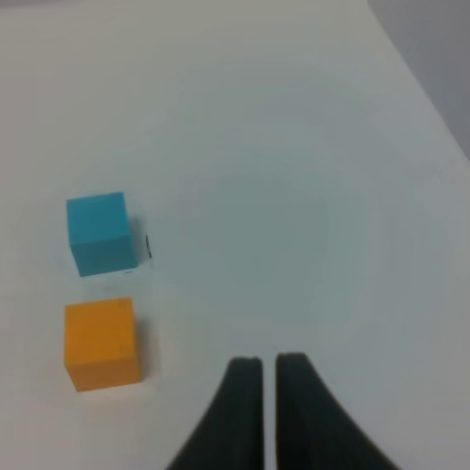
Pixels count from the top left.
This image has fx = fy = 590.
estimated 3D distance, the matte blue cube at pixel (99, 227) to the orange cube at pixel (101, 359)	3.8 in
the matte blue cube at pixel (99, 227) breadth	1.6 in
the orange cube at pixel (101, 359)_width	1.7 in
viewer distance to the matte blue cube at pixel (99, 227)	15.9 in
